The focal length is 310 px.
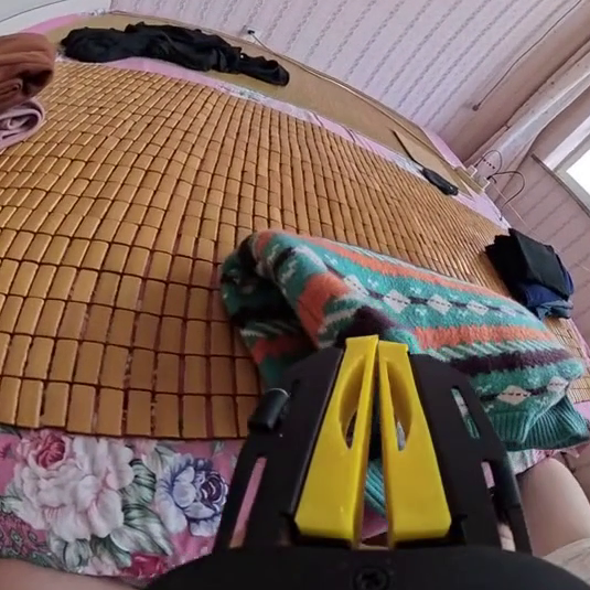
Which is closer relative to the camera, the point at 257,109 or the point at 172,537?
the point at 172,537

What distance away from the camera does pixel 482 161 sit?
1550 mm

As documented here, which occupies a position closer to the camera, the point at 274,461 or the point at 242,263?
the point at 274,461

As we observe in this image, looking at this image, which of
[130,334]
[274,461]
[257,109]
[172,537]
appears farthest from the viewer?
[257,109]

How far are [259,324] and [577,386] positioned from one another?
29.96 inches

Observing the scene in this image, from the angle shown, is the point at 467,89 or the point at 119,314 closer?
the point at 119,314

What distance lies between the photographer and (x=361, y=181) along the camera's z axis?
63.1 centimetres

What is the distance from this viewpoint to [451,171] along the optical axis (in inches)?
46.32

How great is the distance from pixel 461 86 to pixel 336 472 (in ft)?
6.678

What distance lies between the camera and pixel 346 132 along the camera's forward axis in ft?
2.732

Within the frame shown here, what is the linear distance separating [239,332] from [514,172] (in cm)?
202.5

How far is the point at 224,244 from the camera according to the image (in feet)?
1.154

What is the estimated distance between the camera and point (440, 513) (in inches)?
2.00

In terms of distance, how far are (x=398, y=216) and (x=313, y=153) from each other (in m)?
0.219

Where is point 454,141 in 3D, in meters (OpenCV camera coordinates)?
(0.943, -1.016, 1.683)

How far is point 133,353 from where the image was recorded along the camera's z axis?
0.773 ft

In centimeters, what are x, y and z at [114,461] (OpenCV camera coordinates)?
(-13.2, 10.5, 18.1)

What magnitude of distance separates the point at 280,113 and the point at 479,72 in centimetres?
144.3

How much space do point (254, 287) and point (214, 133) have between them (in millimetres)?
368

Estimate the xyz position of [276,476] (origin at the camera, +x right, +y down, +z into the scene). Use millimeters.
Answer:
(-7, 43, 68)

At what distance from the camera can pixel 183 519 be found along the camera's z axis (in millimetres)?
175

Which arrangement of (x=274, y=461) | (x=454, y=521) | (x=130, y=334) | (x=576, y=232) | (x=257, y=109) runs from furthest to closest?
(x=576, y=232), (x=257, y=109), (x=130, y=334), (x=274, y=461), (x=454, y=521)

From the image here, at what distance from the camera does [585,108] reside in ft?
3.515
